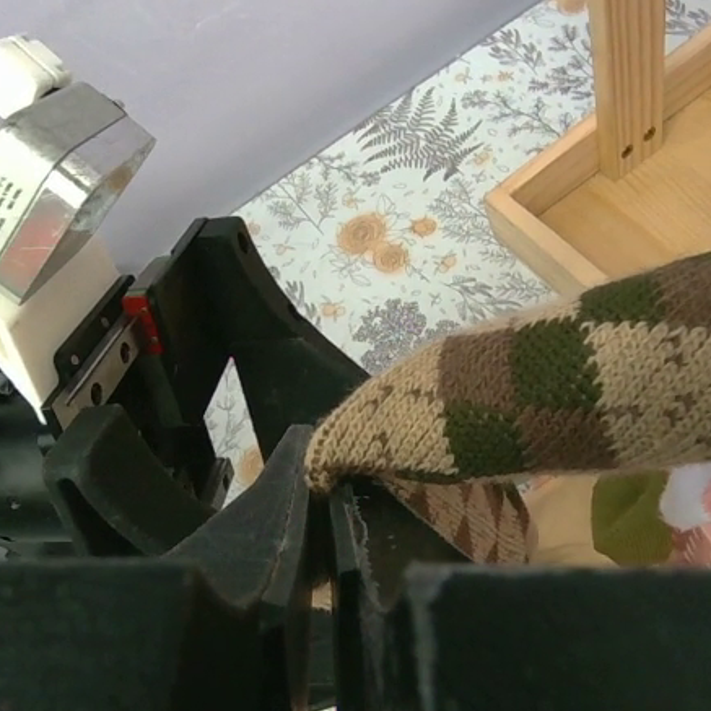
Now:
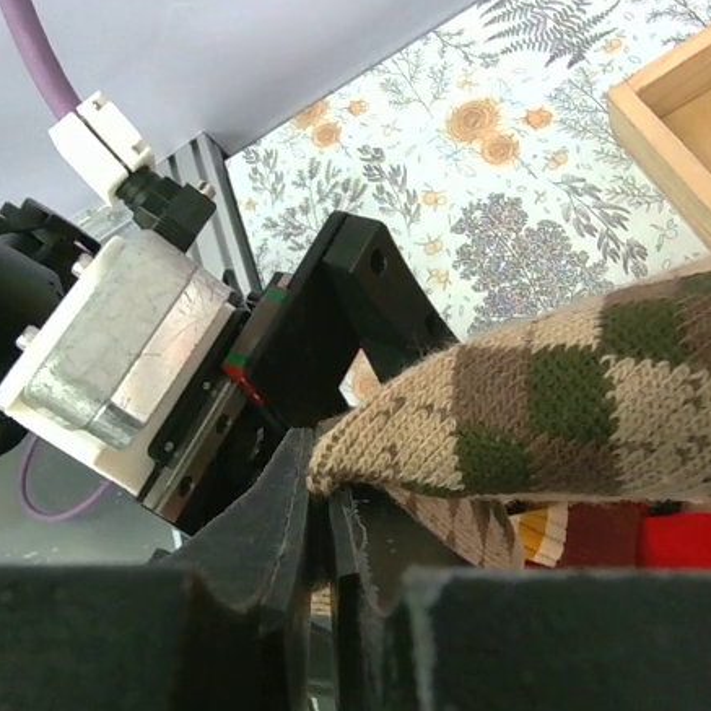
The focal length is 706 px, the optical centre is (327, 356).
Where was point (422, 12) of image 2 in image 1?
[303, 140]
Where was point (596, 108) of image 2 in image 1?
[475, 213]
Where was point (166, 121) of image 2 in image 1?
hidden
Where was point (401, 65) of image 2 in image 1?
[287, 189]
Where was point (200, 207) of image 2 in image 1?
moved
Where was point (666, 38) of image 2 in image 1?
[528, 148]
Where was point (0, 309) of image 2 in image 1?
moved
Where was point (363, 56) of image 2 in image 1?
[251, 183]
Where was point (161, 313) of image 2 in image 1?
moved
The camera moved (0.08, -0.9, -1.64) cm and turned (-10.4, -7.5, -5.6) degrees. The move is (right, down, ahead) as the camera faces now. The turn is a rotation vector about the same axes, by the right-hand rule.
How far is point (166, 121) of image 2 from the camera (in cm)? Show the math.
Same point in image 1: hidden, so can't triangulate
Estimated depth ≈ 71.9 cm
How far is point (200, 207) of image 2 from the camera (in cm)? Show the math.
Same point in image 1: it moved, so can't triangulate
Estimated depth ≈ 15.7 cm
